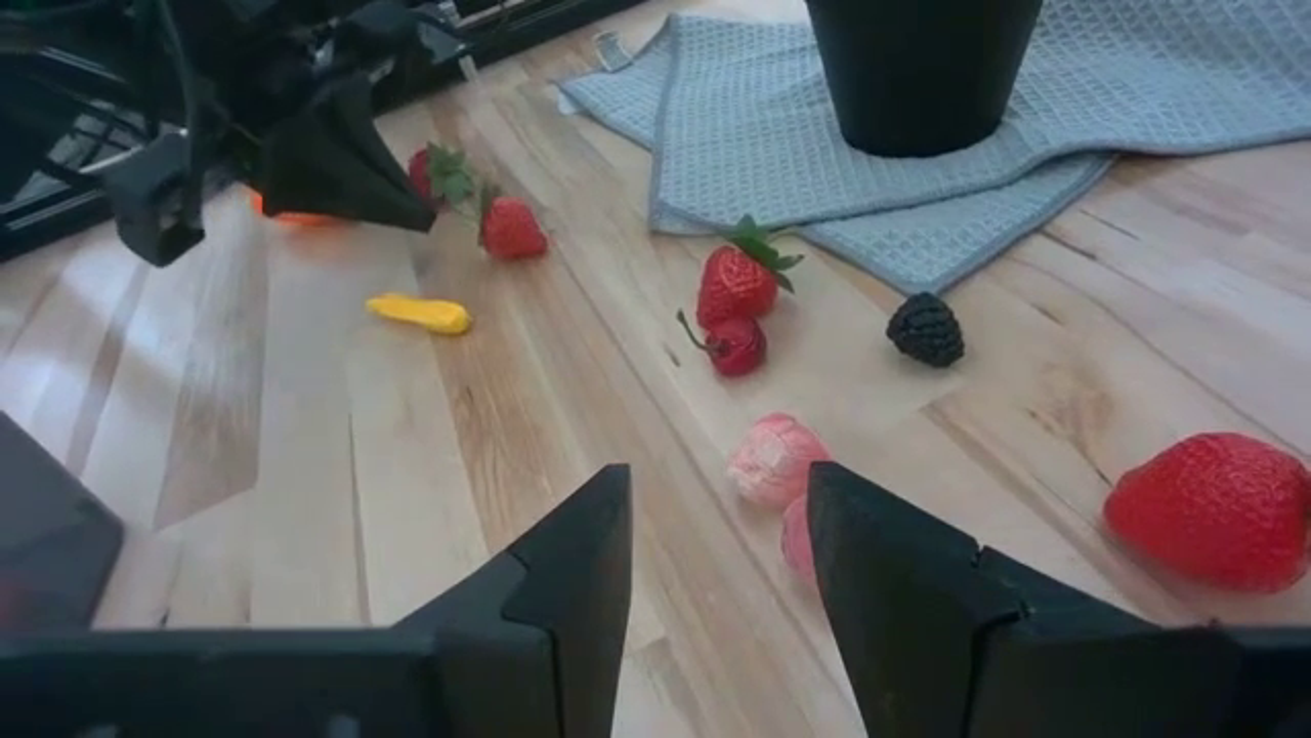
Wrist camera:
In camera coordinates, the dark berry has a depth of 9 inches.
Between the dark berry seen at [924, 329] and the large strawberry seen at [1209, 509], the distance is 4 inches.
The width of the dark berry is 1 inch.
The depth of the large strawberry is 6 inches.
